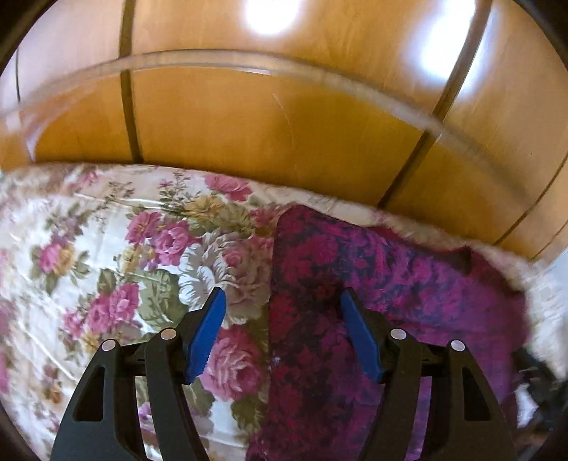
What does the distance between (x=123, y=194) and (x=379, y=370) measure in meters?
0.263

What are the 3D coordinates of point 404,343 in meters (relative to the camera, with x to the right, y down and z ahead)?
(0.046, 0.040, 0.068)

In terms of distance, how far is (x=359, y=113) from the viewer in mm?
207

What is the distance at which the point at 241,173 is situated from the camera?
0.289 meters

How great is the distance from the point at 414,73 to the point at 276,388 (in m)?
0.306

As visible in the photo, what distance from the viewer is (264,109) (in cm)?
21.7

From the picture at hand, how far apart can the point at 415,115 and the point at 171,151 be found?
32.2cm

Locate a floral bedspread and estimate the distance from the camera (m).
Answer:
[106, 255], 0.148 m

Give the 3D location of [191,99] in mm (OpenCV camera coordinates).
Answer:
(-107, -165, 205)

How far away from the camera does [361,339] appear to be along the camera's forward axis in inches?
3.34

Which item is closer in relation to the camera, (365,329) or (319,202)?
(365,329)

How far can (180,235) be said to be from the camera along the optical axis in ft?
0.579

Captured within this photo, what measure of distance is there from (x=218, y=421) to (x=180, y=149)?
30.8 cm

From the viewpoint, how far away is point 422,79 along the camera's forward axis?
15.6 cm

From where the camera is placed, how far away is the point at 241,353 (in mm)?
136

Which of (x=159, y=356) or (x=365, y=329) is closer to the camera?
(x=159, y=356)

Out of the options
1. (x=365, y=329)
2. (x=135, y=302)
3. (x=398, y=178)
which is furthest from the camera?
(x=398, y=178)

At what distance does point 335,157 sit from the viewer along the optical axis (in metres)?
0.259
